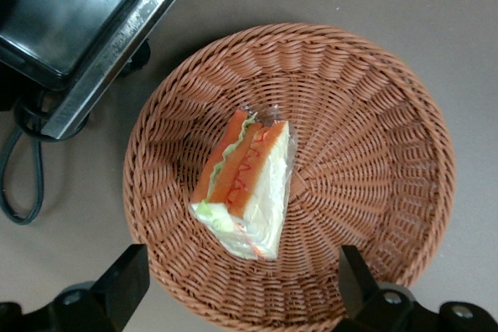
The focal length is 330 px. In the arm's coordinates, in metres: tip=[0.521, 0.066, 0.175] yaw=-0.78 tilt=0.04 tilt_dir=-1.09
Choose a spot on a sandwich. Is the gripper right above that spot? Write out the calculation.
Sandwich: at (239, 197)
Where the gripper would land: (248, 218)
Gap right in the image: about -0.006 m
Gap up in the image: about 0.011 m
Image right, in the arm's axes = (cos(yaw), sin(yaw)) = (cos(-0.78), sin(-0.78)) = (0.711, -0.703)
Image up, in the arm's axes = (-sin(yaw), cos(yaw)) = (0.703, 0.711)
Move = gap right * image right + gap up * image up = -0.006 * (0.711, -0.703) + 0.011 * (0.703, 0.711) = (0.003, 0.012) m
Goal = tip + move = (0.521, 0.066) + (0.003, 0.012) = (0.524, 0.078) m
Length of the move = sqrt(0.003^2 + 0.012^2) = 0.012 m
Lined up (within 0.02 m)? 0.012 < 0.02, so yes
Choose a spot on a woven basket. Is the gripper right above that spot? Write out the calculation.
Woven basket: at (373, 175)
Where the gripper would land: (248, 218)
Gap right in the image: about 0.120 m
Gap up in the image: about -0.005 m (measured parallel to the ground, though from here the point appears above the landing spot)
Image right, in the arm's axes = (cos(yaw), sin(yaw)) = (cos(-0.78), sin(-0.78)) = (0.711, -0.703)
Image up, in the arm's axes = (-sin(yaw), cos(yaw)) = (0.703, 0.711)
Move = gap right * image right + gap up * image up = 0.120 * (0.711, -0.703) + (-0.005) * (0.703, 0.711) = (0.082, -0.088) m
Goal = tip + move = (0.521, 0.066) + (0.082, -0.088) = (0.603, -0.022) m
Length of the move = sqrt(0.082^2 + (-0.088)^2) = 0.120 m
Lined up (within 0.02 m)? 0.120 >= 0.02, so no
